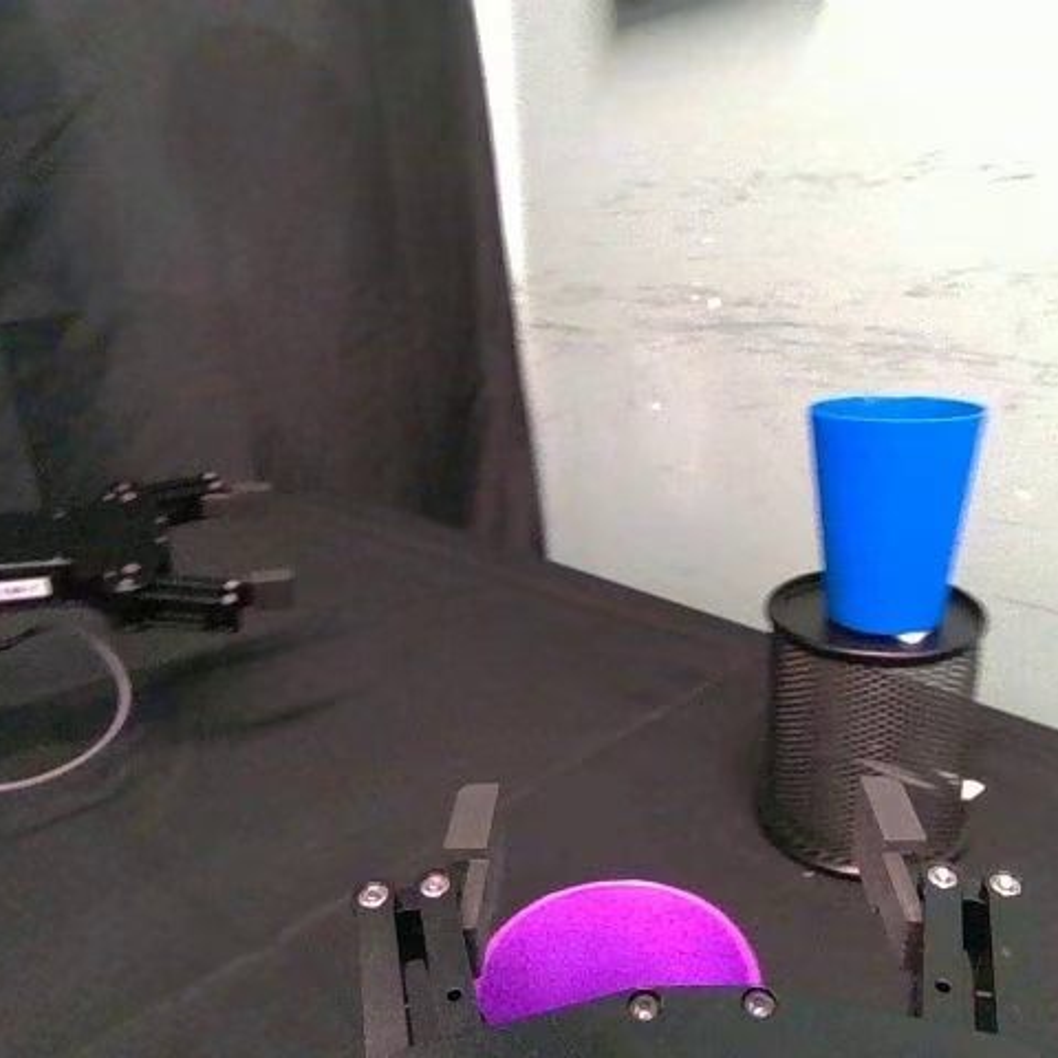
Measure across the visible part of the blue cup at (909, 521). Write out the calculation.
Real span ~ 5.1 cm
Edges: (818, 521), (964, 521)
Span in the image = 964 - 818 = 146 px
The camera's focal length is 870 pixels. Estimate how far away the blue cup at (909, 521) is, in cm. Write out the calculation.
Distance = focal length * real span / span in the image = 870 * 5.1 / 146 = 30.4 cm
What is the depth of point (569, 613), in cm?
59.8
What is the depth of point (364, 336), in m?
0.940
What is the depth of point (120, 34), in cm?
74.0
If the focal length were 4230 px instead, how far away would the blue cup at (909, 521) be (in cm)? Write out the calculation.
Distance = focal length * real span / span in the image = 4230 * 5.1 / 146 = 147.8 cm
